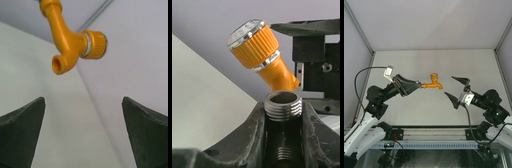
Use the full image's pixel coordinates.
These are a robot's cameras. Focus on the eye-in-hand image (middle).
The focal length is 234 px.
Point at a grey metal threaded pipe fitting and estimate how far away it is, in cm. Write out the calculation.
Position in the image: (283, 105)
Edge pixels: (264, 106), (301, 106)
Span in pixels = 301 - 264 = 37 px
Physical span ≈ 2.0 cm
Depth = focal length * physical span / span in pixels = 234 * 2.0 / 37 = 12.6 cm
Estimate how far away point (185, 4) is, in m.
0.814
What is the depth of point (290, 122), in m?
0.120
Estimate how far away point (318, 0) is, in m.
0.755
